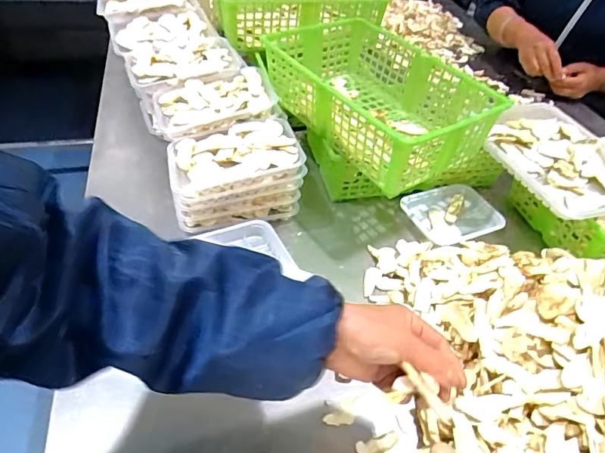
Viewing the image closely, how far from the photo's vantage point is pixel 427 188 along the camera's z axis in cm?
74.4

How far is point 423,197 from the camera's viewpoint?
2.429ft

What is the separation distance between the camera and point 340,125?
62.8 centimetres

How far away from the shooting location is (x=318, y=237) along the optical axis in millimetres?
693

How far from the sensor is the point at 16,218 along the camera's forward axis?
9.86 inches

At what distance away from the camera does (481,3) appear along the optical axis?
3.774ft

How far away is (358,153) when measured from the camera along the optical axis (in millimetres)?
620

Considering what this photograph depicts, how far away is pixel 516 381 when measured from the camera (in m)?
0.477

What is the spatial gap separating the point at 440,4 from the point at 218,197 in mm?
1056

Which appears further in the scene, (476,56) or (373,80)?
(476,56)

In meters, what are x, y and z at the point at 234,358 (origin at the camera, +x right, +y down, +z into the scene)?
(-0.047, 0.091, 0.315)

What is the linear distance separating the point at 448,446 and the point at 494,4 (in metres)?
1.047

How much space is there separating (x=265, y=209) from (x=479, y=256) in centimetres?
31.0

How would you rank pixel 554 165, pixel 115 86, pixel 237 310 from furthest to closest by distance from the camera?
pixel 115 86 > pixel 554 165 > pixel 237 310

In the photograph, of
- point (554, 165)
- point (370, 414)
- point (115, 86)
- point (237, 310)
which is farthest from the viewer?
point (115, 86)

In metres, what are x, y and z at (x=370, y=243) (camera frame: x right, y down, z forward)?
(0.102, 0.025, 0.675)

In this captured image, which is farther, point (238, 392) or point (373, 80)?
point (373, 80)

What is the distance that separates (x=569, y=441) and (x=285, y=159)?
1.462 feet

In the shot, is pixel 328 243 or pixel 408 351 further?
pixel 328 243

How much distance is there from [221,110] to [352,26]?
32.0 cm

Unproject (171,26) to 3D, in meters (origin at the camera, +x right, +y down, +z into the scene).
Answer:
(-0.253, -0.386, 0.869)

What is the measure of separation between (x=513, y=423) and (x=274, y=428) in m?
0.245

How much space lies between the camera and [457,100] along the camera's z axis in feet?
2.330
